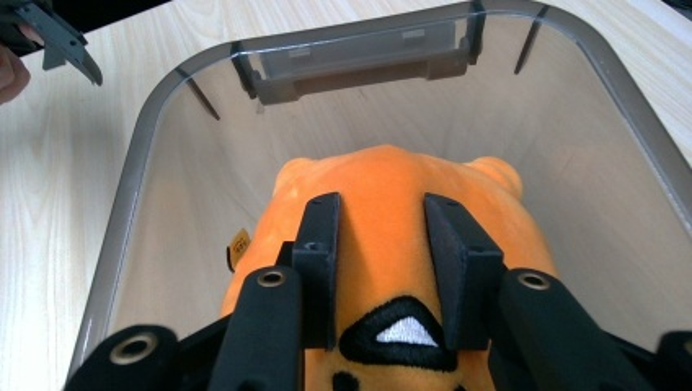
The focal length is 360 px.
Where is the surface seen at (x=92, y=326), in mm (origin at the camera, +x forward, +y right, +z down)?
(95, -68, 35)

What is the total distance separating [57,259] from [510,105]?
12.31 inches

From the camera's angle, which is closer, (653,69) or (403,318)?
(403,318)

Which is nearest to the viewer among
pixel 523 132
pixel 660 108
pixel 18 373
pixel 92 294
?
pixel 92 294

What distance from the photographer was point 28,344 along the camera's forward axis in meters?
0.231

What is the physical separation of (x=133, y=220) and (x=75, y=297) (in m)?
0.189

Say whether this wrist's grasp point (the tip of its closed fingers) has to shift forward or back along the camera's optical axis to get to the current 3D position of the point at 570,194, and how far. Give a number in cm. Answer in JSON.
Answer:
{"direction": "forward", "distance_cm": 2.1}

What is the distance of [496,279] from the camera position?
0.222ft

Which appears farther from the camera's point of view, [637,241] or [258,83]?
[258,83]

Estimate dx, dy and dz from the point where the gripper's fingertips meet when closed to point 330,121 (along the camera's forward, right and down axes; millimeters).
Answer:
(169, -21, -65)

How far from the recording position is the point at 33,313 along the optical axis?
0.240m

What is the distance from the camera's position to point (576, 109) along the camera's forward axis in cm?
12.5

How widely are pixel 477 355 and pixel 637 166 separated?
7.6 centimetres

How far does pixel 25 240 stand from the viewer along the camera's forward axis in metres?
0.268

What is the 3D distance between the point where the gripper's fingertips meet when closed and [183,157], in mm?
79

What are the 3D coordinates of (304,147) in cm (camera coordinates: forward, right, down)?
(27.3, -3.2, -3.7)

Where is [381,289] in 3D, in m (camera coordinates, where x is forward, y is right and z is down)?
(0.077, 0.008, 0.020)

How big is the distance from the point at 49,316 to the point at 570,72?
1.072 ft

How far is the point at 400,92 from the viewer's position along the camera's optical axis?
286mm

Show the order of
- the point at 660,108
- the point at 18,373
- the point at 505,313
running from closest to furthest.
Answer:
the point at 505,313 < the point at 18,373 < the point at 660,108

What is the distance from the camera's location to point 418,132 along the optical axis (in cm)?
26.6

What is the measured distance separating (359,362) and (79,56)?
20.4 centimetres

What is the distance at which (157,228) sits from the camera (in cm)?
11.8

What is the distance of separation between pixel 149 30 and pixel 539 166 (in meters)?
0.394

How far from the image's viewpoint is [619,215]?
0.359 feet

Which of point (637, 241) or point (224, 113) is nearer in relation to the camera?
point (637, 241)

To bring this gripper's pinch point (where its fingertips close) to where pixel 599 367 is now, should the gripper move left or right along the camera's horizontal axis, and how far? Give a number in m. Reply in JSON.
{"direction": "right", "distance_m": 0.025}
